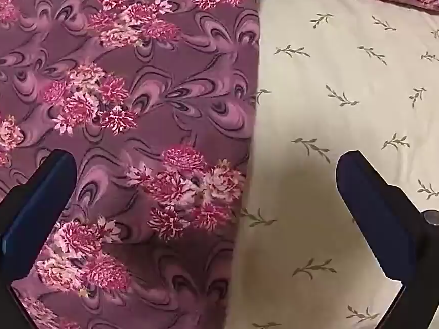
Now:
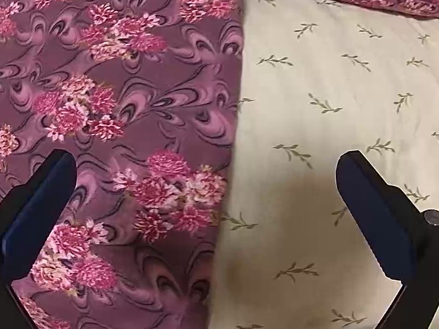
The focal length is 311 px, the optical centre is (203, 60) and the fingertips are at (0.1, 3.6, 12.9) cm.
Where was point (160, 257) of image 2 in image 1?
[177, 256]
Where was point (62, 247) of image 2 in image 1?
[71, 246]
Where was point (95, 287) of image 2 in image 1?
[107, 287]
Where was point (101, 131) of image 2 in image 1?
[112, 123]
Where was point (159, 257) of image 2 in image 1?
[175, 256]
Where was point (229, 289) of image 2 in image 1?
[246, 287]
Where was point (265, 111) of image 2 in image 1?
[283, 103]
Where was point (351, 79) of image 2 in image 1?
[367, 72]
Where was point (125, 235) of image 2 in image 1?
[139, 233]
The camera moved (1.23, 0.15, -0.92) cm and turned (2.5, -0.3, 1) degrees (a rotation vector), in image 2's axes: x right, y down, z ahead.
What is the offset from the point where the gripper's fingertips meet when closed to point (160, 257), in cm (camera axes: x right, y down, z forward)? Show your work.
Match in image 1: (177, 256)
Lens distortion: too large to triangulate
Estimated depth ≈ 14.8 cm
Right of the camera ≈ -2.4 cm
Down from the camera ≈ 11.0 cm
Offset = (right, down, depth) - fingertips = (-2.4, 11.0, 14.8) - (0.1, 3.6, 12.9) = (-2.5, 7.4, 1.9) cm
If I closed now, would that point be between the fingertips? no
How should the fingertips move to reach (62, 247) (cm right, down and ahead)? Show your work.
Match in image 1: (71, 246)
Lens distortion: too large to triangulate
Estimated depth ≈ 14.6 cm
Right of the camera ≈ -8.4 cm
Down from the camera ≈ 11.1 cm
Offset = (right, down, depth) - fingertips = (-8.4, 11.1, 14.6) - (0.1, 3.6, 12.9) = (-8.5, 7.5, 1.7) cm
If I closed now, would that point be between the fingertips? no
